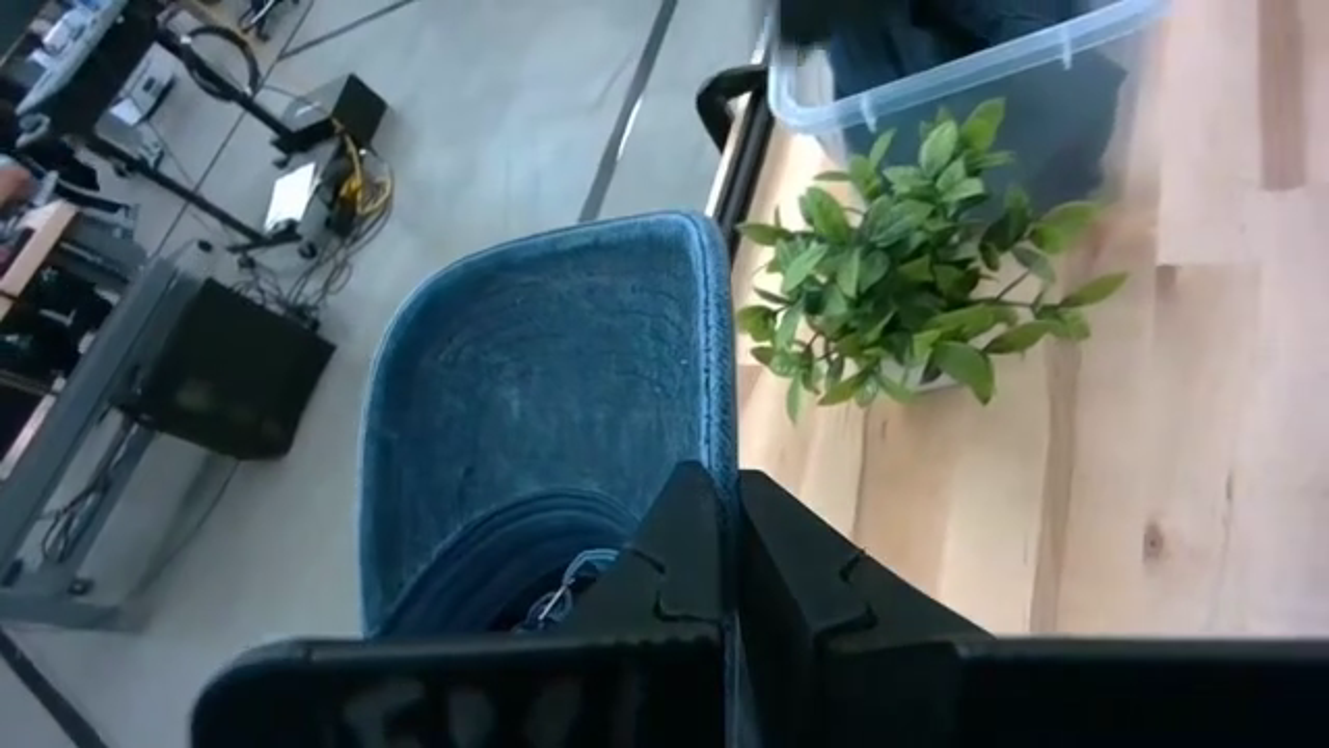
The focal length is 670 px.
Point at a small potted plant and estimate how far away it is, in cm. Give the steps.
Location: (893, 314)
Edges: (773, 372), (1031, 206)
Apparent size = sqrt((1031 - 773)^2 + (372 - 206)^2) = 307 px
Real size: about 15.2 cm
Depth = focal length * real size / apparent size = 670 * 15.2 / 307 = 33.2 cm
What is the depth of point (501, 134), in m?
2.552
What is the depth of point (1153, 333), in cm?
35.4
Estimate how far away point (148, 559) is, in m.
2.507
